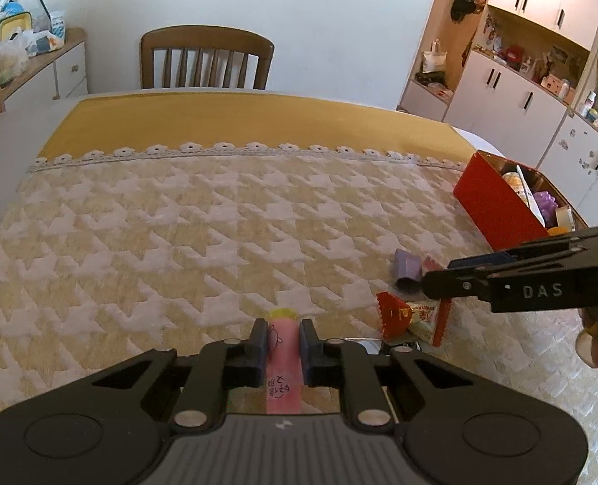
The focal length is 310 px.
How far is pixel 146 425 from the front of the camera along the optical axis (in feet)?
0.17

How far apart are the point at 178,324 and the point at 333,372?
0.11m

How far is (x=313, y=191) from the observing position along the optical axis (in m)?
0.28

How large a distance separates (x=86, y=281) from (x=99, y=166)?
139 millimetres

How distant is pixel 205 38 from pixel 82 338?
3.263 ft

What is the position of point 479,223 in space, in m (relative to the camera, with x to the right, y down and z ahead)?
(0.205, -0.023, 0.313)

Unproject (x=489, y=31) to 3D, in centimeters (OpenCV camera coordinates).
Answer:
(160.8, -176.8, 179.2)

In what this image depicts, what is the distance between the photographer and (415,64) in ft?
8.48

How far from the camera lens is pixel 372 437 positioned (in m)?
0.05

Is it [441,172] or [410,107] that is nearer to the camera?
[441,172]

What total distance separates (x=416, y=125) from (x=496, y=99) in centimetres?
205.1

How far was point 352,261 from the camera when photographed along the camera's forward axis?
0.23m

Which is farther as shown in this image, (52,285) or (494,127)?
(494,127)

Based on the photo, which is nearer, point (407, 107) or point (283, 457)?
point (283, 457)

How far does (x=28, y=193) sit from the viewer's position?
0.676 feet

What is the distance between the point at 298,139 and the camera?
0.35m

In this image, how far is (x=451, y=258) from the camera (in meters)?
0.26

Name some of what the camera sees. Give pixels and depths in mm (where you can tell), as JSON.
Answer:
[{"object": "pink tube", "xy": [281, 359], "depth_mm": 124}, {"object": "cluttered low sideboard", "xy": [35, 65]}, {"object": "wooden chair", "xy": [207, 38], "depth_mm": 815}]
